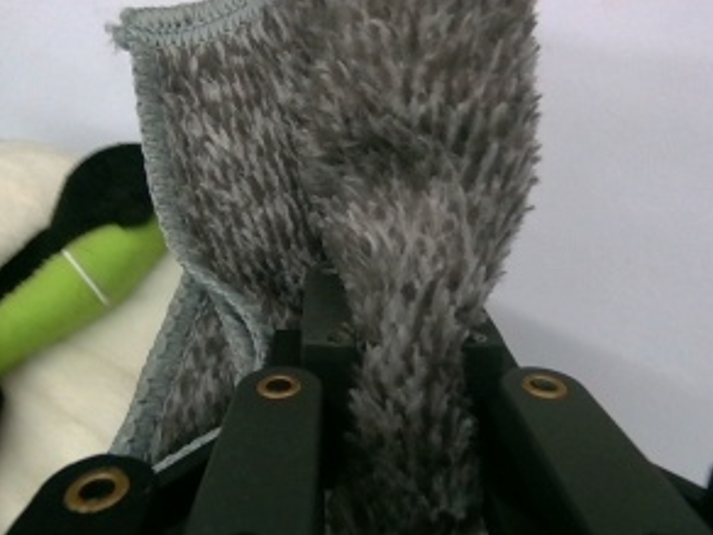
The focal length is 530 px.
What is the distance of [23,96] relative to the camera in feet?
1.118

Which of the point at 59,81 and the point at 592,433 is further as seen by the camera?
the point at 59,81

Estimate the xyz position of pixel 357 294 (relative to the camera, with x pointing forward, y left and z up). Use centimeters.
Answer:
(8.5, 0.0, -0.4)

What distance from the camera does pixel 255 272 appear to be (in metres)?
0.118

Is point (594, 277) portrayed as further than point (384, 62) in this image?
Yes

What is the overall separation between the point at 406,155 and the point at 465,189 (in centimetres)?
1.1

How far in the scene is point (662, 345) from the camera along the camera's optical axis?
0.614 feet

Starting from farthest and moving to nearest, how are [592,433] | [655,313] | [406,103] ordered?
[655,313] → [406,103] → [592,433]

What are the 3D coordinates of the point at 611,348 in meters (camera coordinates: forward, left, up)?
(0.191, -0.090, -0.029)

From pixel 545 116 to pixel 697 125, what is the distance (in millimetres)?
56

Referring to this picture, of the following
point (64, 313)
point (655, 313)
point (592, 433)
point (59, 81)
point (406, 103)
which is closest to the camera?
point (592, 433)

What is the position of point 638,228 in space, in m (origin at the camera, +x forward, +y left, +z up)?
(0.203, -0.106, 0.015)

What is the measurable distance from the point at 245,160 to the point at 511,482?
0.082 metres

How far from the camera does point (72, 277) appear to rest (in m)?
0.141

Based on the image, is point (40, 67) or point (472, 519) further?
point (40, 67)

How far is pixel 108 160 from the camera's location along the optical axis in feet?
0.478

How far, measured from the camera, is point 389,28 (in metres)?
0.086

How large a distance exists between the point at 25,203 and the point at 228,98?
95 mm

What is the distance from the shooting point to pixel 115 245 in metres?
0.146

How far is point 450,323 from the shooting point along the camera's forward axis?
0.080 meters

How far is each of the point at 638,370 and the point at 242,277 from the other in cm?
14.5

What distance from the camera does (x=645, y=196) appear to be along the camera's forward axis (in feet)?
0.677

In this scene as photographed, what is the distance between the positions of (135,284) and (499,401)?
116 mm
